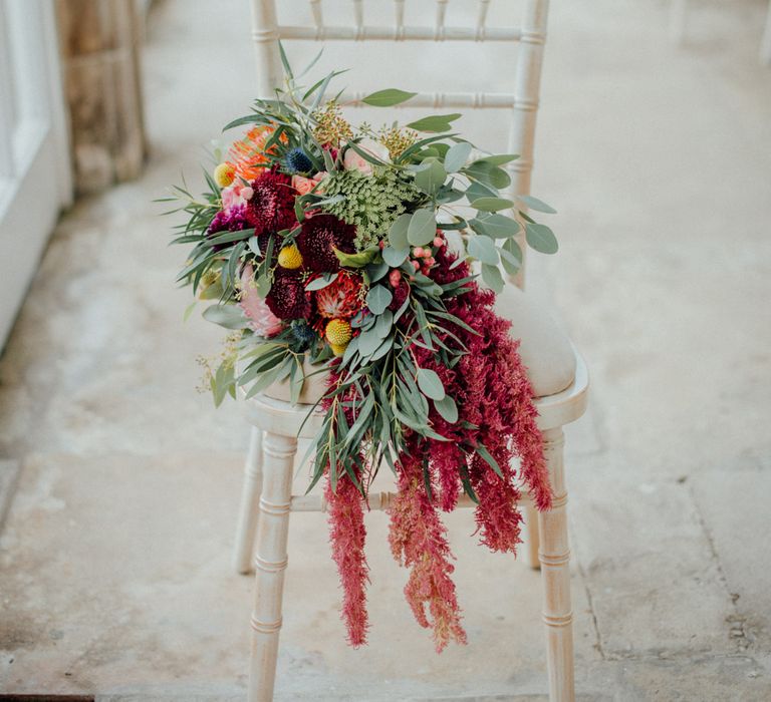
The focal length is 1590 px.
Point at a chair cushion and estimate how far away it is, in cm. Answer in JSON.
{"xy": [525, 327], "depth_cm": 186.5}
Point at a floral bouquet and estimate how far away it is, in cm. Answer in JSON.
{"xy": [378, 321], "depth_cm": 171.4}
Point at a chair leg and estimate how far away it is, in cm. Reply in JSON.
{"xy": [249, 504], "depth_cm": 217.8}
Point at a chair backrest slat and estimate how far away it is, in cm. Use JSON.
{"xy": [398, 34], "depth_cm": 199.5}
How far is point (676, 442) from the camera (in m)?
2.554
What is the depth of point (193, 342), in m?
2.842
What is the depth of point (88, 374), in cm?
272.6
